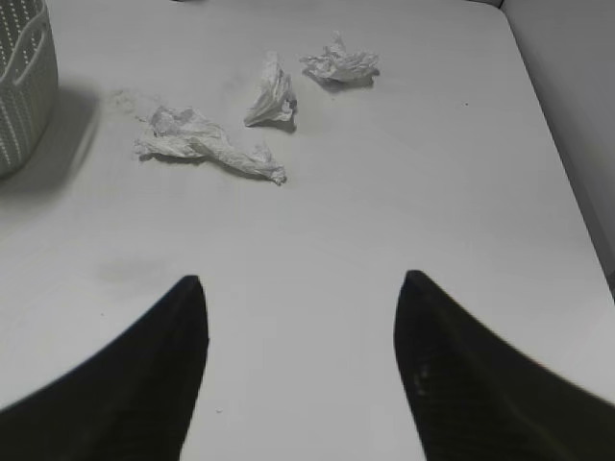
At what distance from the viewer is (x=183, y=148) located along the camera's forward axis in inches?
16.04

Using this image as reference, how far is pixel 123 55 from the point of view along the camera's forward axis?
1.566 ft

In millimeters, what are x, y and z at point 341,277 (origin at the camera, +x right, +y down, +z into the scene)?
(24, 48, 355)

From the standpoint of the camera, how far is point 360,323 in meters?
0.334

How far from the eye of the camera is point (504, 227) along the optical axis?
1.329ft

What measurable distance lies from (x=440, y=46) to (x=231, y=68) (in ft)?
0.820

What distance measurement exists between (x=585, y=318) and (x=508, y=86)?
275 mm

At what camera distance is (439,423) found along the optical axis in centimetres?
9.2

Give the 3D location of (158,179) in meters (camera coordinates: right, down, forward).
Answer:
(-0.124, -0.028, 0.388)

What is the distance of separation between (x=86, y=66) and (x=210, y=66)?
0.384 ft

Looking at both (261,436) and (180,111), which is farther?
(180,111)

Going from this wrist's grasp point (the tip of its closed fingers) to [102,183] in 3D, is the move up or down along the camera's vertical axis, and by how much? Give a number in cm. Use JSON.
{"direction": "up", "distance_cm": 4.9}

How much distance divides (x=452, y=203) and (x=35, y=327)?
0.330m

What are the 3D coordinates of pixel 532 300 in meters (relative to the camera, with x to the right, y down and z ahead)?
(0.171, 0.067, 0.364)

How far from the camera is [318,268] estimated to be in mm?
357

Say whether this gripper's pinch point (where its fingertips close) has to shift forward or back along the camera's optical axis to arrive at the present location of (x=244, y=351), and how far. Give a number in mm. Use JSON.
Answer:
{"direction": "forward", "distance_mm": 190}

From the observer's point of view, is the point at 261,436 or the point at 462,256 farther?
the point at 462,256

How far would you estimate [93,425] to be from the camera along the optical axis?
0.203 feet

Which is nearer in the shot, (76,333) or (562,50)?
(76,333)

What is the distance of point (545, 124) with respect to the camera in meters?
0.494

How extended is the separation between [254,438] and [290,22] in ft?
1.462

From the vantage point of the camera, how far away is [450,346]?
86 millimetres

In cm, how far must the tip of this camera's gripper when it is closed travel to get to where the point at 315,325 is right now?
21.4

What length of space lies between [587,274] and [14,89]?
1.503 feet

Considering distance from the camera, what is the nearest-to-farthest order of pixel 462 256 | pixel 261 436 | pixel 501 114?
pixel 261 436 < pixel 462 256 < pixel 501 114

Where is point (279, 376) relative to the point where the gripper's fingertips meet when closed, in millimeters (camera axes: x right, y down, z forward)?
(-18, 80, 183)

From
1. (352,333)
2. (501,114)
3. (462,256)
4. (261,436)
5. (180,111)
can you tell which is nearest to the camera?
(261,436)
